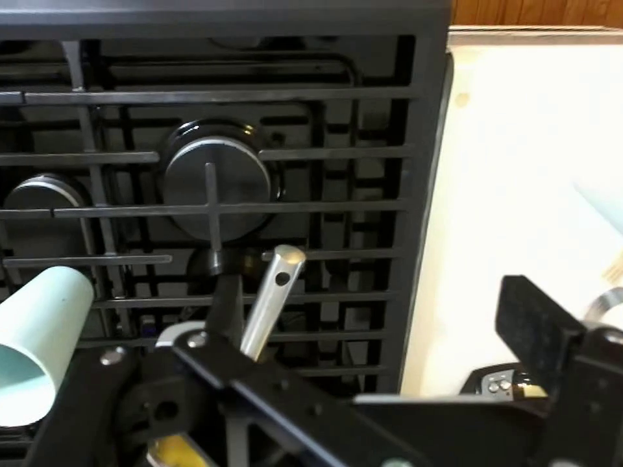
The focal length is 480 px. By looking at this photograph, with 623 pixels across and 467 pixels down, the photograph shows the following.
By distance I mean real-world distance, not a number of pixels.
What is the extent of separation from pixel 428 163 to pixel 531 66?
123 mm

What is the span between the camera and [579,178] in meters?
0.47

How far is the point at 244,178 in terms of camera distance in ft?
1.46

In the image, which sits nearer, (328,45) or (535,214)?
(328,45)

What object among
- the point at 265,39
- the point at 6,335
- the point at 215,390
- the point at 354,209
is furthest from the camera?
the point at 354,209

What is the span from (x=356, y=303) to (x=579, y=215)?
24.6 centimetres

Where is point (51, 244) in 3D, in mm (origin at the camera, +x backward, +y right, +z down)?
(-468, -264, 11)

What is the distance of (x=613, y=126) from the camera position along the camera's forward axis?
0.47 m

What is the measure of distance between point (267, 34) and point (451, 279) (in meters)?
0.32

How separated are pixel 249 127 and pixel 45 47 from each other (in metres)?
0.18

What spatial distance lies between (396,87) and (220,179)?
0.576 ft

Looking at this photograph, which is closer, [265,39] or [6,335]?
[6,335]

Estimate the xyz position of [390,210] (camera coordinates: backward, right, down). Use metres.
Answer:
(-0.451, 0.074, -0.022)

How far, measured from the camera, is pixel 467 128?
1.482ft

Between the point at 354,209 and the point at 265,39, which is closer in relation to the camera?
the point at 265,39

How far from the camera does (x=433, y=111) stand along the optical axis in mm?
404

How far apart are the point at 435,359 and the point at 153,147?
405 mm

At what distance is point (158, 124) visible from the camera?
42.5 centimetres

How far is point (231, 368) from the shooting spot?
100 millimetres

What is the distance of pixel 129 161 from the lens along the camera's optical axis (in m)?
0.41

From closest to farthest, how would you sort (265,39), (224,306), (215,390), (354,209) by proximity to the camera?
1. (215,390)
2. (224,306)
3. (265,39)
4. (354,209)

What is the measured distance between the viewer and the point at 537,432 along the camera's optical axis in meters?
0.08

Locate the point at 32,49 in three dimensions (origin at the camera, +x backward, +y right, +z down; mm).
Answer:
(-379, -230, -152)
